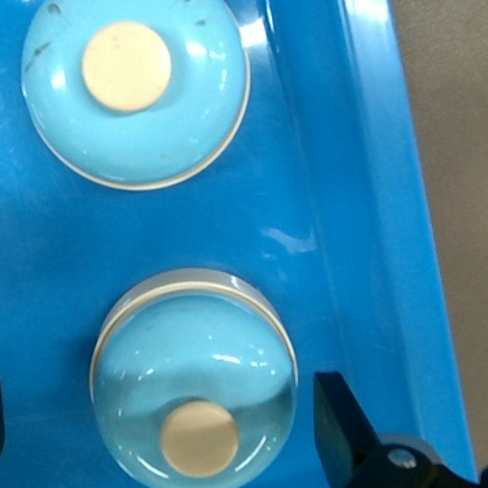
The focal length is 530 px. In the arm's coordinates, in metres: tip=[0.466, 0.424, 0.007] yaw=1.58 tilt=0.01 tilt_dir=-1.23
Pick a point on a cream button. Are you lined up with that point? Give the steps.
Cream button: at (200, 440)
Where the gripper would land: (158, 383)
Error right in the image ~ 0.013 m
Error up in the image ~ -0.001 m
Image right, in the arm's axes = (cos(yaw), sin(yaw)) = (cos(1.58), sin(1.58)) = (-0.009, 1.000)
Image up, in the arm's axes = (-sin(yaw), cos(yaw)) = (-1.000, -0.009)
Move = error right * image right + error up * image up = 0.013 * (-0.009, 1.000) + (-0.001) * (-1.000, -0.009) = (0.001, 0.013) m
New position = tip + move = (0.466, 0.424) + (0.001, 0.013) = (0.467, 0.437) m
Length of the move = sqrt(0.001**2 + 0.013**2) = 0.013 m
Lined up (within 0.02 m)? 0.013 < 0.02, so yes
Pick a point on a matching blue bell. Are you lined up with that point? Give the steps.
Matching blue bell: at (136, 71)
Where the gripper would land: (158, 383)
Error right in the image ~ -0.001 m
Error up in the image ~ 0.091 m
Image right, in the arm's axes = (cos(yaw), sin(yaw)) = (cos(1.58), sin(1.58)) = (-0.009, 1.000)
Image up, in the arm's axes = (-sin(yaw), cos(yaw)) = (-1.000, -0.009)
Move = error right * image right + error up * image up = -0.001 * (-0.009, 1.000) + 0.091 * (-1.000, -0.009) = (-0.091, -0.002) m
New position = tip + move = (0.466, 0.424) + (-0.091, -0.002) = (0.375, 0.422) m
Length of the move = sqrt((-0.091)**2 + (-0.002)**2) = 0.091 m
Lined up (within 0.02 m)? 0.091 >= 0.02, so no
